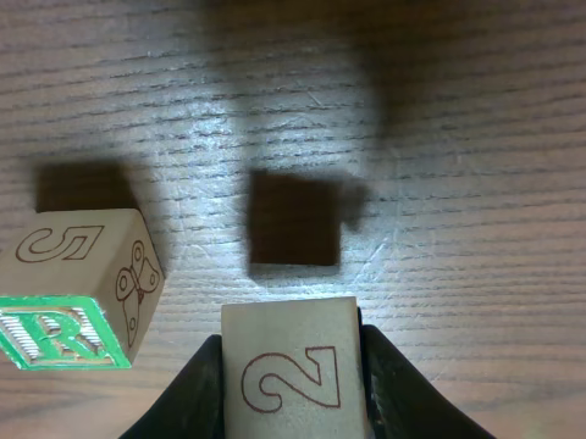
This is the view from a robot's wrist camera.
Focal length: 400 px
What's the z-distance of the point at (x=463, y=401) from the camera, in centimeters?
15.8 centimeters
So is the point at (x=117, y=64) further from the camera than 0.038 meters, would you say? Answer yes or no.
Yes
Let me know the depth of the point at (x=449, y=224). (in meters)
0.104 meters
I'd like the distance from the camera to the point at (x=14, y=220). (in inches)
4.2 inches
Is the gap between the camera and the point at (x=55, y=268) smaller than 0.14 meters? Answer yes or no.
Yes
